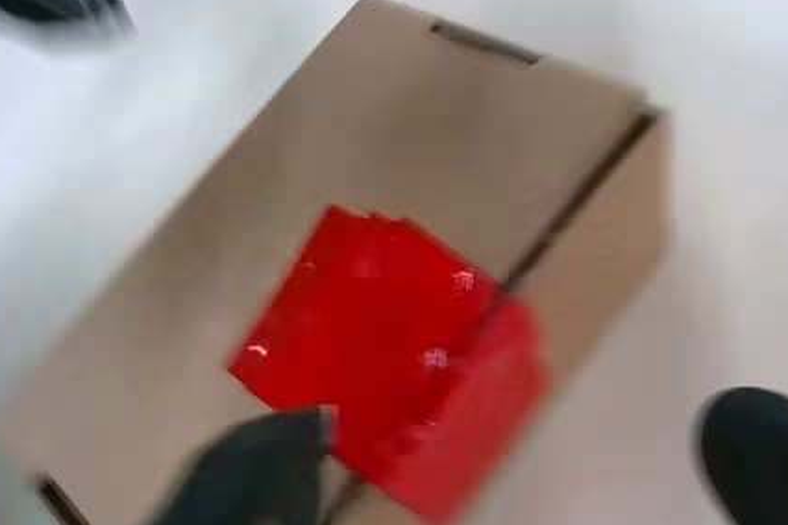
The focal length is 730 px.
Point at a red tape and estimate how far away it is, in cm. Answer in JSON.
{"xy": [383, 328], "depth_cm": 13.2}
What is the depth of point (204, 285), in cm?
15.4
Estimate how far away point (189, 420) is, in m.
0.142
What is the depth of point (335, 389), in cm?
13.0
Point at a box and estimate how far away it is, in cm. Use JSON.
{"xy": [528, 161], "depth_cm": 13.9}
